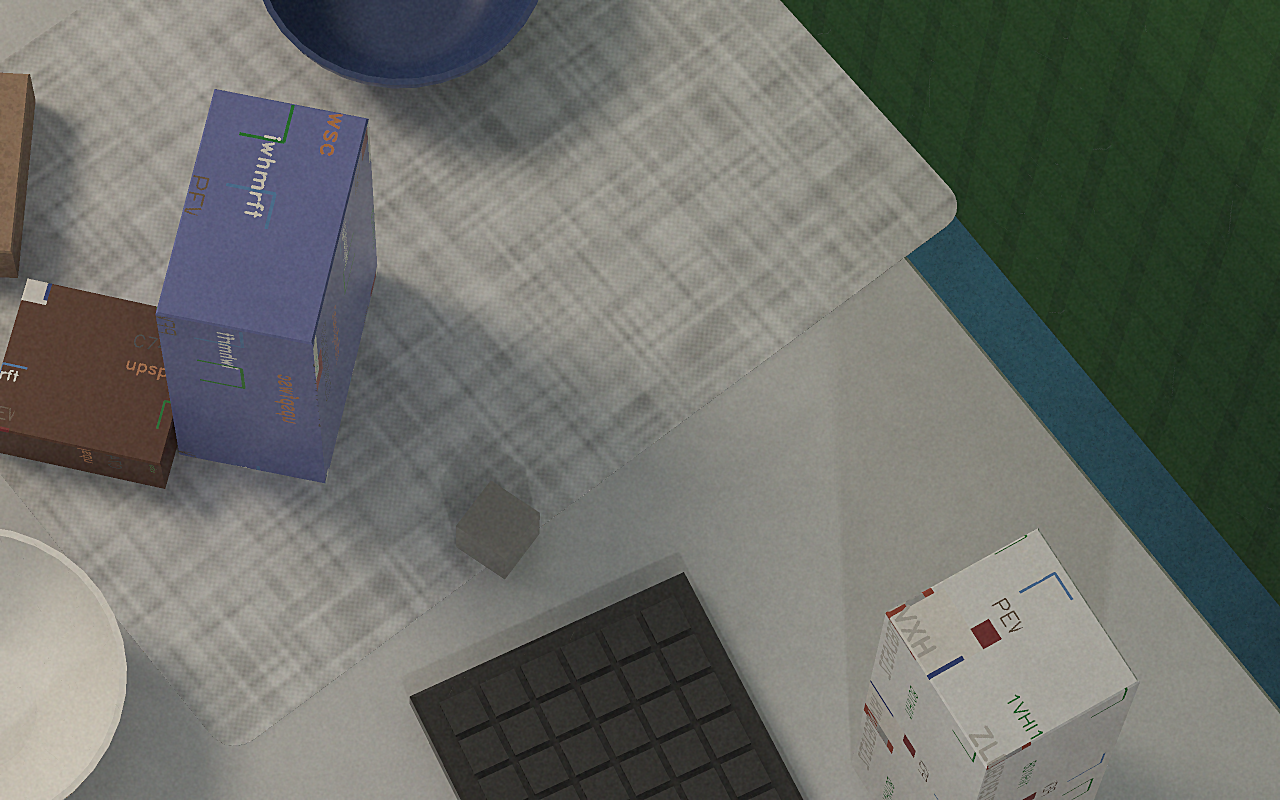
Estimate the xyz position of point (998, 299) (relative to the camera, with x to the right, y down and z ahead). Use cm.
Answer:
(22.2, -6.2, 291.7)

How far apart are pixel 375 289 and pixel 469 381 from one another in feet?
0.198

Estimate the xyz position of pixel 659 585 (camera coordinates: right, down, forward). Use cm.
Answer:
(0.8, 7.9, 201.6)

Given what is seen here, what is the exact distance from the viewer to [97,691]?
1.983 m

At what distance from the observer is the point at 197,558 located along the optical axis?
6.656ft

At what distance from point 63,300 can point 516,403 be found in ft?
0.662

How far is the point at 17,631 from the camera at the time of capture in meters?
2.007

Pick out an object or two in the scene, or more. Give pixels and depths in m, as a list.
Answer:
- cube [497,529]: 2.010 m

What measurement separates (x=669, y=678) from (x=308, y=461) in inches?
7.14

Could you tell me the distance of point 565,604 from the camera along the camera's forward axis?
6.647 feet

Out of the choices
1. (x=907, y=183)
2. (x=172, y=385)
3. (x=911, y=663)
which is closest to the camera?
(x=911, y=663)

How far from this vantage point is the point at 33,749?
1.990 metres

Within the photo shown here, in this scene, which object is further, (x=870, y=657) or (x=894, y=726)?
(x=870, y=657)

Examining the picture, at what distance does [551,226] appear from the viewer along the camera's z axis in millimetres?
2093

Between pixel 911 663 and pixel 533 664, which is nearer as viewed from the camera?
pixel 911 663

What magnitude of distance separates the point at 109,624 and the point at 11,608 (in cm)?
5.9

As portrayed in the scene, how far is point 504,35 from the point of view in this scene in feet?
6.870

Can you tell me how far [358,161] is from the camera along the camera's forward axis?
1932mm
